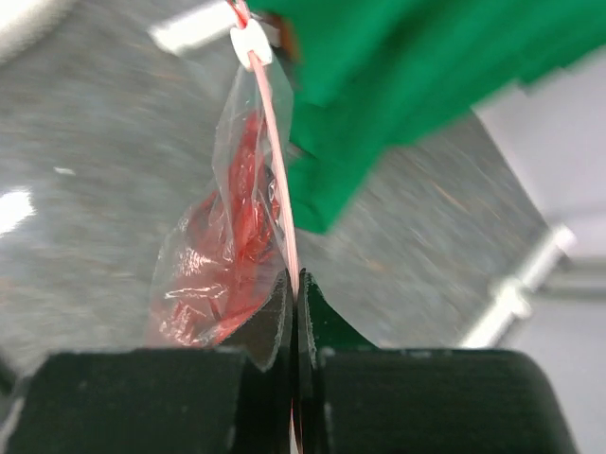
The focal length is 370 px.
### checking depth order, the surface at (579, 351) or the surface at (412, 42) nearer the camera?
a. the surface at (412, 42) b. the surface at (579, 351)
a

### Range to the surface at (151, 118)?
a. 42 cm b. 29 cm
a

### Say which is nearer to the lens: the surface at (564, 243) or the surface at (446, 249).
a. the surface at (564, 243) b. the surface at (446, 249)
b

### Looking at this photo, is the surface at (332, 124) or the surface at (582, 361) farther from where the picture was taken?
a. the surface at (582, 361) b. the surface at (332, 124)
a

